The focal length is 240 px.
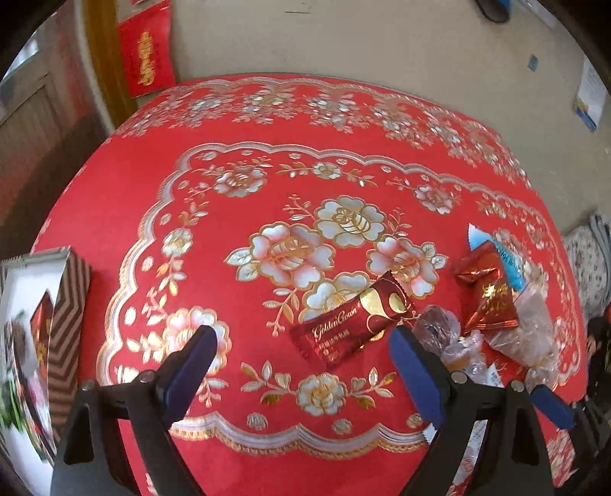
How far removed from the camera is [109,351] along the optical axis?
123mm

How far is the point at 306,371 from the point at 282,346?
2.2 cm

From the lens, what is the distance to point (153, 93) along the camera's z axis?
403 millimetres

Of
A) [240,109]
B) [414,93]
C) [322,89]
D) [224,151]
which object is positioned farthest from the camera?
[414,93]

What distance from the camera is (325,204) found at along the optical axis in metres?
0.20

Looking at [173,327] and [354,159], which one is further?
[354,159]

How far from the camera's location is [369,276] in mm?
168

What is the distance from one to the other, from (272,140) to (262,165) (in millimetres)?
48

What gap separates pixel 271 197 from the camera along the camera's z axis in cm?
19.9

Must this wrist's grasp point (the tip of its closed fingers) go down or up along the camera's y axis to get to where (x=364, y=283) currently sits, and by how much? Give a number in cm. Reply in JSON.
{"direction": "up", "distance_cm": 2.0}

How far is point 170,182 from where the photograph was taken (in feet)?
0.67

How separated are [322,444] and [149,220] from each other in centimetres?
22.5

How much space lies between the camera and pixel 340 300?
0.16m

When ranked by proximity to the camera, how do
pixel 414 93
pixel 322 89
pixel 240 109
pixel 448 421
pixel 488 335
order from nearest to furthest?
pixel 448 421
pixel 488 335
pixel 240 109
pixel 322 89
pixel 414 93

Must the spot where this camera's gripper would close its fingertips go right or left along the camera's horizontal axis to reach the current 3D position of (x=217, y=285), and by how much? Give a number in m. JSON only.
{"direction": "left", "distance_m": 0.059}

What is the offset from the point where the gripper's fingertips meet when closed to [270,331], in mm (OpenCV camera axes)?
(-20, 9, 14)

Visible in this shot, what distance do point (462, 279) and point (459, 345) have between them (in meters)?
0.07

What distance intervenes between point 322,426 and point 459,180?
0.31m

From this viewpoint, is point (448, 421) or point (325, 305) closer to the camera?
point (448, 421)

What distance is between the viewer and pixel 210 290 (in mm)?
155

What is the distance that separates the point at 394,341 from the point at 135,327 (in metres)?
0.17

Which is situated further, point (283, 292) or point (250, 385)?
point (283, 292)

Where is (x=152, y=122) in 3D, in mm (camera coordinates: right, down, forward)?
(-246, -232, 277)

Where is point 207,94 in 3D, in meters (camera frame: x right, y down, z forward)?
(-0.175, -0.311, 0.324)

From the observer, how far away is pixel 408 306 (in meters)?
0.15

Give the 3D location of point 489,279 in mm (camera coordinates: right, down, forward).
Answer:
(141, 12, 135)

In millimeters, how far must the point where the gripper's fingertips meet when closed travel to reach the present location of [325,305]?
30
